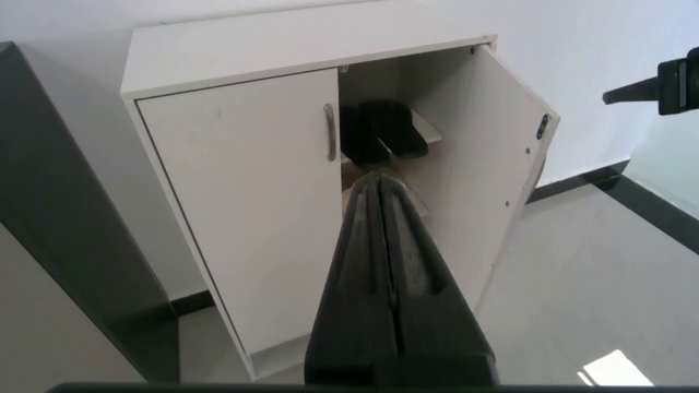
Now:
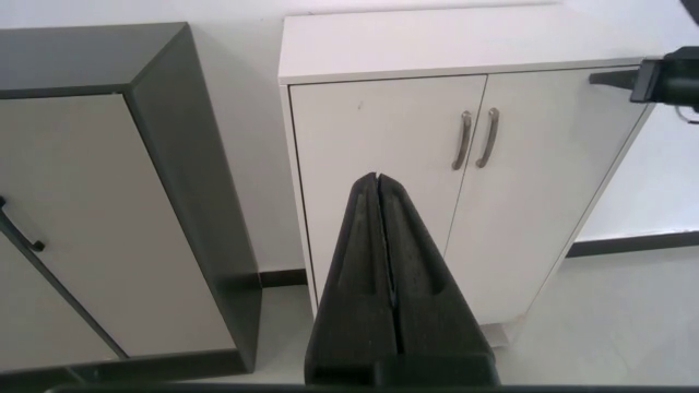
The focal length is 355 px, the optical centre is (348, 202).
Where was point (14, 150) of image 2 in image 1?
out of view
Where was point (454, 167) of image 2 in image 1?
[330, 158]
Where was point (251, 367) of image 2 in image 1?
out of view
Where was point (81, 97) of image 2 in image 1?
out of view
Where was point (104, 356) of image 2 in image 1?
out of view
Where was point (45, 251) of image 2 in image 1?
out of view
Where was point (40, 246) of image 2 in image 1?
out of view
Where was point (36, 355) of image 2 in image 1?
out of view
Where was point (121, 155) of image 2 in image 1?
out of view
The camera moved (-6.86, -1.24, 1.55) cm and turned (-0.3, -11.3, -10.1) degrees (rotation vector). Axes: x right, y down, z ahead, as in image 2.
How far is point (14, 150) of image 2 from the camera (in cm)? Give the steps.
Match in image 1: out of view, so can't triangulate
Depth by eye ~ 44.9 cm
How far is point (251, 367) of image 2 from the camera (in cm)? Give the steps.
Match in image 1: out of view, so can't triangulate
Depth by eye ~ 89.4 cm
